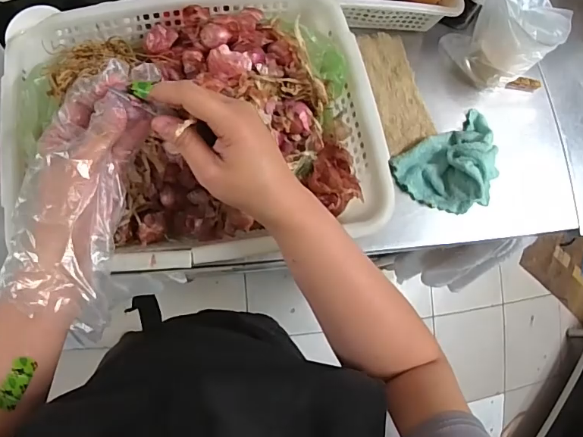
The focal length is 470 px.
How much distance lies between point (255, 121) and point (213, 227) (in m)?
0.141

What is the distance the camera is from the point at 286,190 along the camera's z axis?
33.3cm

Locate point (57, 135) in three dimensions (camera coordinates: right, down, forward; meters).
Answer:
(-0.169, -0.064, 0.307)

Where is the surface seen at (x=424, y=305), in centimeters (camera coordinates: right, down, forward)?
(41.1, 24.6, 134.1)

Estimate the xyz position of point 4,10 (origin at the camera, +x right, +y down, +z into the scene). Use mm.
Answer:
(-328, -266, 448)

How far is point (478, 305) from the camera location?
1358 millimetres

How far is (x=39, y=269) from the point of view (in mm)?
288

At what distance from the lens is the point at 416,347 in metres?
0.387

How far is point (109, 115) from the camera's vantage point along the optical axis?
0.295 m

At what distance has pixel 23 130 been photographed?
1.160ft

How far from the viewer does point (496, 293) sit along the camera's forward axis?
135.8cm

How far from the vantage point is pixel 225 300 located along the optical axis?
128.4cm

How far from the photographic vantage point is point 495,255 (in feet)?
2.190
